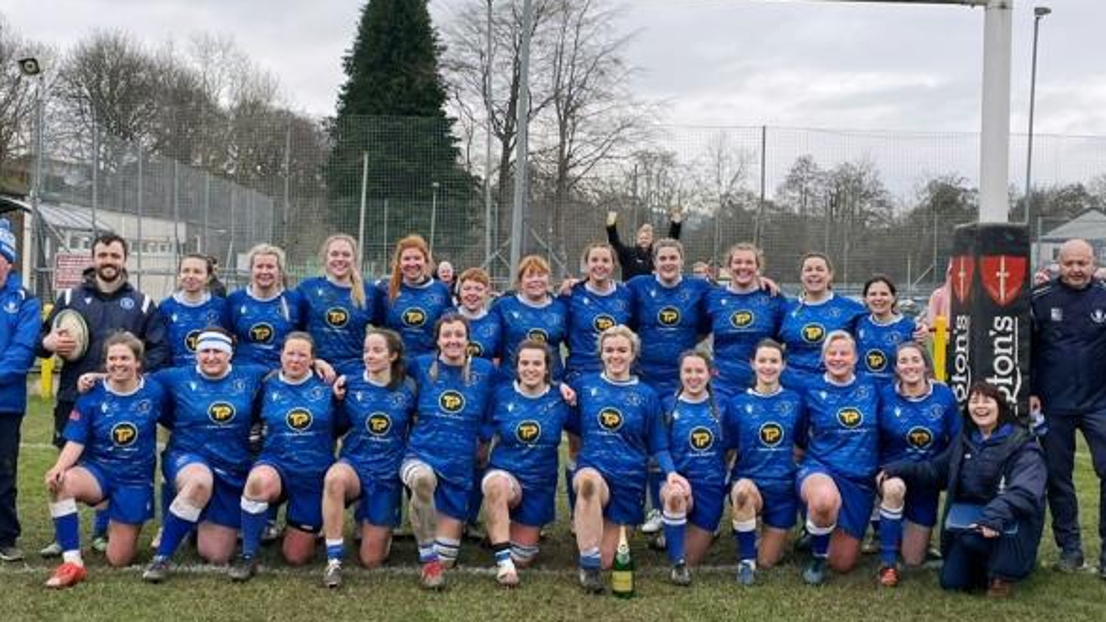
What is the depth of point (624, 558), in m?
5.039
